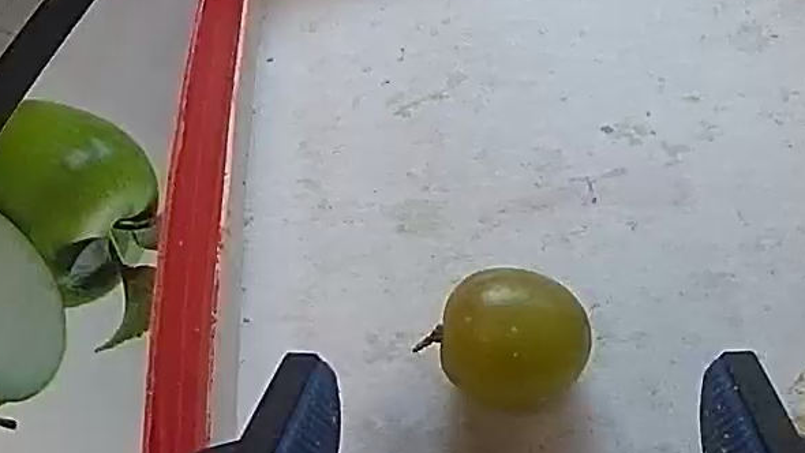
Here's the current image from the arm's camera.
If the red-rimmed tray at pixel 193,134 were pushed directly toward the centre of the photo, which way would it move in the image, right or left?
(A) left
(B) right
(B) right
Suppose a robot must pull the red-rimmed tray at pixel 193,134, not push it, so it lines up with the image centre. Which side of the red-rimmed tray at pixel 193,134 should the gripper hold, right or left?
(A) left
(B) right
(B) right
